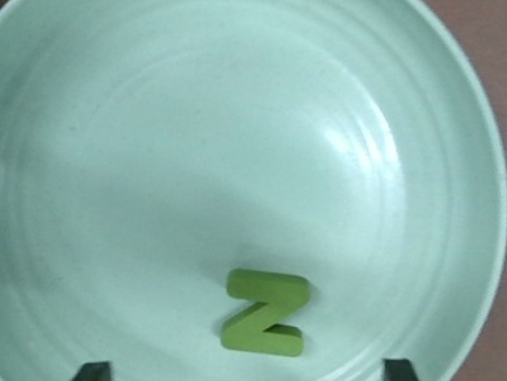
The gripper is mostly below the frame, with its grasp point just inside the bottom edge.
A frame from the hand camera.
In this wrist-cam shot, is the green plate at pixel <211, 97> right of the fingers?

nope

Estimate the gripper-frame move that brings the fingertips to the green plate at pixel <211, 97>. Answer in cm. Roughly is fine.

It's 2 centimetres left, 8 centimetres up and 6 centimetres forward.

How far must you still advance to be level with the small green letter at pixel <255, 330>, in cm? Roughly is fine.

5 centimetres ahead.

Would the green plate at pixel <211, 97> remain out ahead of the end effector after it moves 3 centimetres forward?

yep

